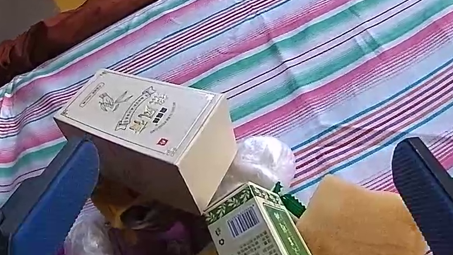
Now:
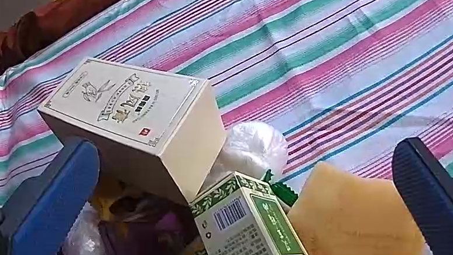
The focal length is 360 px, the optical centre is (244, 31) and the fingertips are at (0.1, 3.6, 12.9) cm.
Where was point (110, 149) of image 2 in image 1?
[127, 158]
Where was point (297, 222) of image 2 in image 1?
[305, 231]
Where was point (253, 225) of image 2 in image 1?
[266, 233]
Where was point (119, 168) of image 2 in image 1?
[130, 176]
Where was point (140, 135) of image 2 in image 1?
[158, 144]
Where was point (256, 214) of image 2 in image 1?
[269, 222]
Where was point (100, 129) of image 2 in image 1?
[118, 138]
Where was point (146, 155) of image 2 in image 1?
[164, 164]
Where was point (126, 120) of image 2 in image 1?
[144, 130]
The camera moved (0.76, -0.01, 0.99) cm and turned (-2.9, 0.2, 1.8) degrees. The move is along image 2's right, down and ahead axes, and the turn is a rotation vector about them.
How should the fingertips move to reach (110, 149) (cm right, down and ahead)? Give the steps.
Match in image 1: (127, 158)
Lens distortion: too large to triangulate
Depth by eye ~ 17.0 cm
Right of the camera ~ -6.9 cm
Down from the camera ~ 6.1 cm
Offset = (right, down, depth) - fingertips = (-6.9, 6.1, 17.0) - (0.1, 3.6, 12.9) = (-7.0, 2.5, 4.1) cm
Between the fingers? no
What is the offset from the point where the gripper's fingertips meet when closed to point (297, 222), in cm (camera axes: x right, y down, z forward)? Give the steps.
Match in image 1: (305, 231)
Lens distortion: too large to triangulate
Depth by eye ~ 15.4 cm
Right of the camera ~ 2.5 cm
Down from the camera ~ 9.1 cm
Offset = (right, down, depth) - fingertips = (2.5, 9.1, 15.4) - (0.1, 3.6, 12.9) = (2.4, 5.5, 2.5) cm
Between the fingers? no
